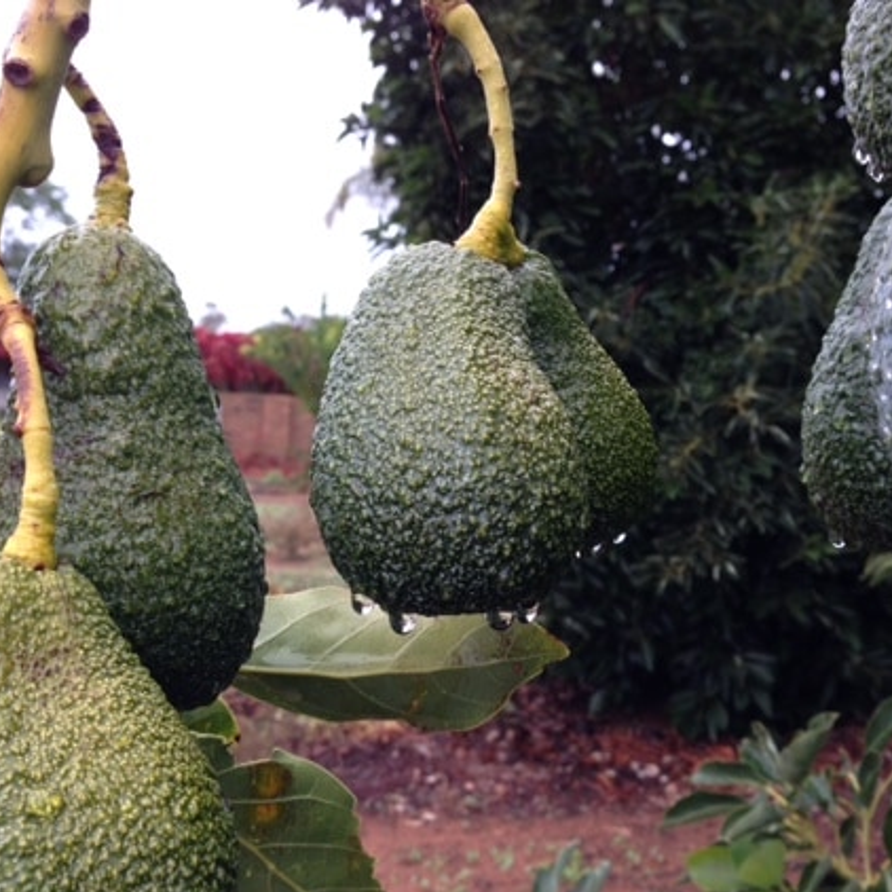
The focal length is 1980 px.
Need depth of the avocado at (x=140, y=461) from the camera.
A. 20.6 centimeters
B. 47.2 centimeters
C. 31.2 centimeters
B. 47.2 centimeters
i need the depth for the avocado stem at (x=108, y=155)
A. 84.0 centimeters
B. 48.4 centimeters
B. 48.4 centimeters
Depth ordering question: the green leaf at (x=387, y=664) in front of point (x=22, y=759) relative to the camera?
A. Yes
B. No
B. No
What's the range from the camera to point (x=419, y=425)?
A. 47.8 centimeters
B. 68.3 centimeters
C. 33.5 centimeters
A. 47.8 centimeters
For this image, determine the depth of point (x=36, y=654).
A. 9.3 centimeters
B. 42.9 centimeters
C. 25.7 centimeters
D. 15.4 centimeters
B. 42.9 centimeters
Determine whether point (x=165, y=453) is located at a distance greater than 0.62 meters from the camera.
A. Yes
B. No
B. No
